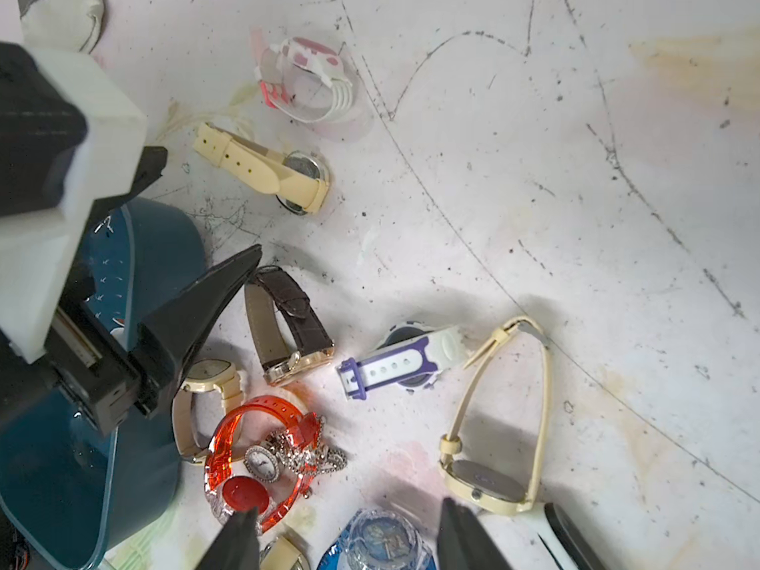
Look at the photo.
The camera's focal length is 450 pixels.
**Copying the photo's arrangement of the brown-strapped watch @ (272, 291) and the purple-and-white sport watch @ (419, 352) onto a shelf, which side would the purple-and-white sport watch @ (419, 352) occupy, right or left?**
right

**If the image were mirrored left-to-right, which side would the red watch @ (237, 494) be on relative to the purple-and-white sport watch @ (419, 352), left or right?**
right

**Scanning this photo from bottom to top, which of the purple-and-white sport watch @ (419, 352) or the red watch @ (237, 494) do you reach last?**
the purple-and-white sport watch

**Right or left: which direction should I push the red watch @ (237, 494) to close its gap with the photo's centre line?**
right

